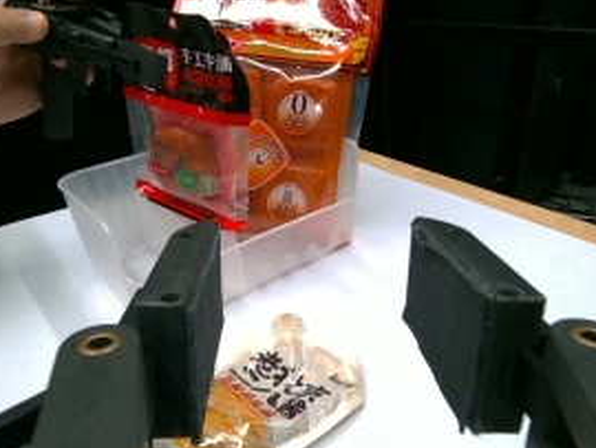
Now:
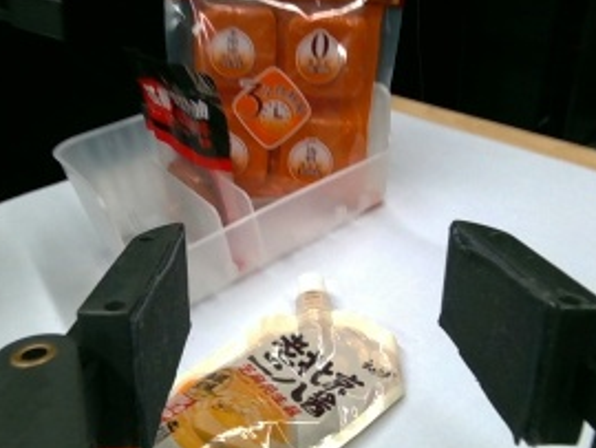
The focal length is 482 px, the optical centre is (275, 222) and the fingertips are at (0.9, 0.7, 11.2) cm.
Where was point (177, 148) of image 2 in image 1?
[172, 185]
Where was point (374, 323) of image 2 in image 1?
[338, 345]
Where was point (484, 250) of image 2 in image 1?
[438, 246]
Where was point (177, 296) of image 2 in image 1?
[215, 292]
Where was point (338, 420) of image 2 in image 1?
[308, 422]
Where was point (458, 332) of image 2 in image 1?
[417, 325]
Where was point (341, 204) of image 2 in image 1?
[312, 241]
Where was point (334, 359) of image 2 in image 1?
[305, 373]
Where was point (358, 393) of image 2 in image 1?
[325, 400]
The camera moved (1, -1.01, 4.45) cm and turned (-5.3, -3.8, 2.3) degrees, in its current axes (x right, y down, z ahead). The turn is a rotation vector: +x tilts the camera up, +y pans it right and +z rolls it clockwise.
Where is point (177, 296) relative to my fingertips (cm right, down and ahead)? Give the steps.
Same point in image 1: (215, 292)
Lens distortion: small
With the camera's turn undone = (215, 292) rotated by (5.3, 3.8, -2.3) degrees = (250, 248)
Parallax in x = 250 - 177 = 73 px
Pixels from centre = 250 - 275 = -25 px
Depth = (focal length * move right - pixels from centre * move ahead) / parallax = (482 * 1 - (-25) * 4.45) / 73 = (482 - (-111.25)) / 73 = 593.25 / 73 = 8.1 cm
Right of the camera = (x - centre x) * depth / focal length = (177 - 275) * 8.1 / 482 = -1.6 cm
Down from the camera = (y - centre y) * depth / focal length = (296 - 222) * 8.1 / 482 = 1.2 cm
From the fingertips = (right, down, depth) - fingertips = (-1.6, 1.2, 8.1) - (0.9, 0.7, 11.2) = (-2.5, 0.5, -3.1) cm
Would the fingertips close on that exact spot? maybe
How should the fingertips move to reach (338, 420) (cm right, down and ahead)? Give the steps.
Same point in image 1: (308, 422)
Lens distortion: small
With the camera's turn undone = (308, 422) rotated by (5.3, 3.8, -2.3) degrees = (346, 371)
Parallax in y = 371 - 420 = -49 px
Pixels from centre = 371 - 222 = 149 px
Depth = (focal length * move down - pixels from centre * move ahead) / parallax = (482 * (-1.01) - 149 * 4.45) / (-49) = (-486.82 - 663.05) / (-49) = -1149.87 / (-49) = 23.5 cm
Right of the camera = (x - centre x) * depth / focal length = (338 - 275) * 23.5 / 482 = 3.1 cm
Down from the camera = (y - centre y) * depth / focal length = (420 - 222) * 23.5 / 482 = 9.7 cm
From the fingertips = (right, down, depth) - fingertips = (3.1, 9.7, 23.5) - (0.9, 0.7, 11.2) = (2.2, 9.0, 12.3) cm
Would the fingertips close on that exact spot? no
